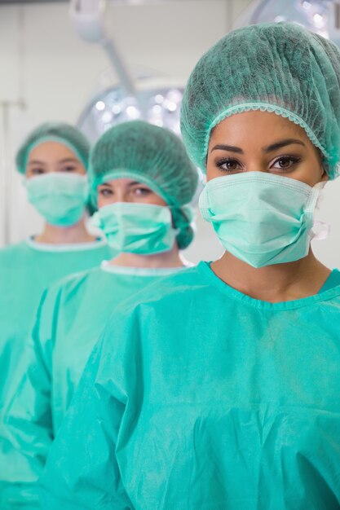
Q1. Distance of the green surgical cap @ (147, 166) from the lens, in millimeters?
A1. 1650 millimeters

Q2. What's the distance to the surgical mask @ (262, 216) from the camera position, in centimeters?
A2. 113.1 centimeters

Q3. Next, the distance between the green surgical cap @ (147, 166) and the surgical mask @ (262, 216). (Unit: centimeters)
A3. 54.9 centimeters

